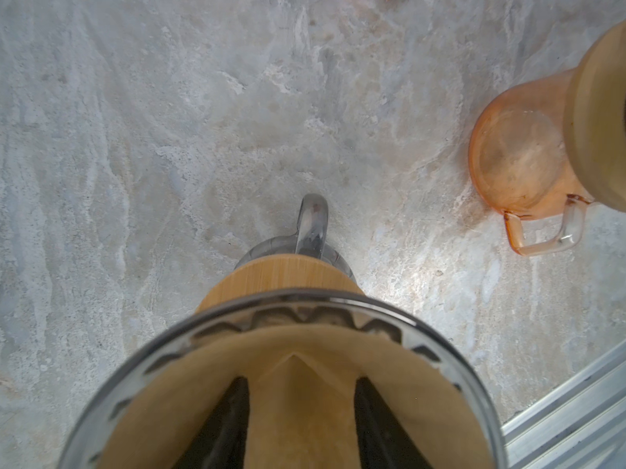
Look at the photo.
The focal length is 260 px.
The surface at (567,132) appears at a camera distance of 0.147 metres.
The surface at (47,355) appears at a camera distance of 0.219 metres.
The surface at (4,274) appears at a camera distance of 0.213 metres.
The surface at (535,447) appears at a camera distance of 0.259 metres.
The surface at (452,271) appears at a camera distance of 0.243 metres.
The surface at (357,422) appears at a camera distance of 0.086 metres.
